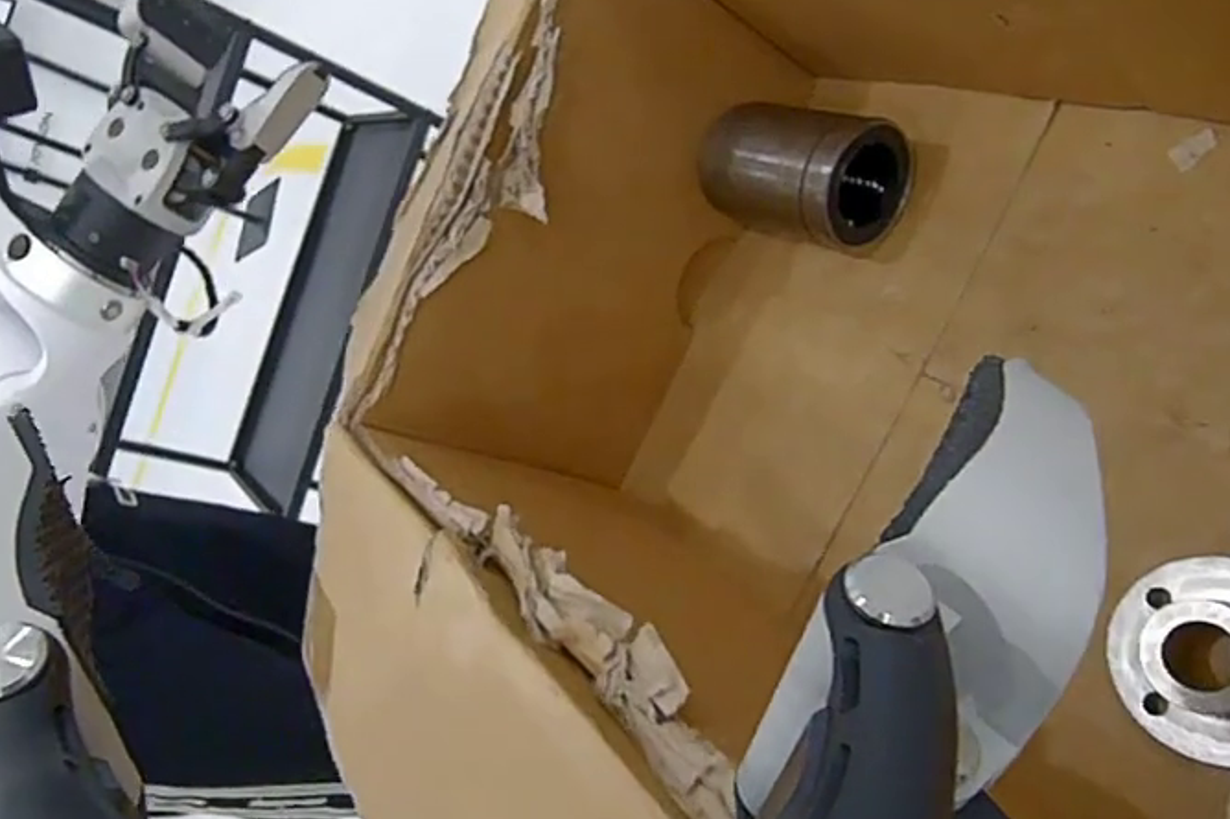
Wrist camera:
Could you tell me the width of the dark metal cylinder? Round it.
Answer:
Maybe 5 cm.
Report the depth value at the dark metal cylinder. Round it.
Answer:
Roughly 35 cm.
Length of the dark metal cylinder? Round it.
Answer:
I'd put the dark metal cylinder at 9 cm.
